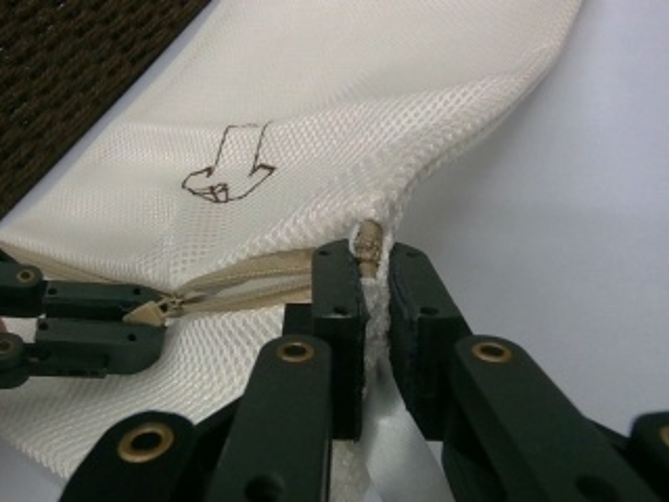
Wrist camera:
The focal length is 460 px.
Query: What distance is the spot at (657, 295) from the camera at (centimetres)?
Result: 15.0 centimetres
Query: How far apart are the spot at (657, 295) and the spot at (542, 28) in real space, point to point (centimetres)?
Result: 17.0 centimetres
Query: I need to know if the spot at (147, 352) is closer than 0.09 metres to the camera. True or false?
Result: false
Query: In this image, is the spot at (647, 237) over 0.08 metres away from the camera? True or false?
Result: true
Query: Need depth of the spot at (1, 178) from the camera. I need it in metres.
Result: 0.298 metres
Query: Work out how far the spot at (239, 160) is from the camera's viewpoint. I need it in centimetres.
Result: 25.3 centimetres
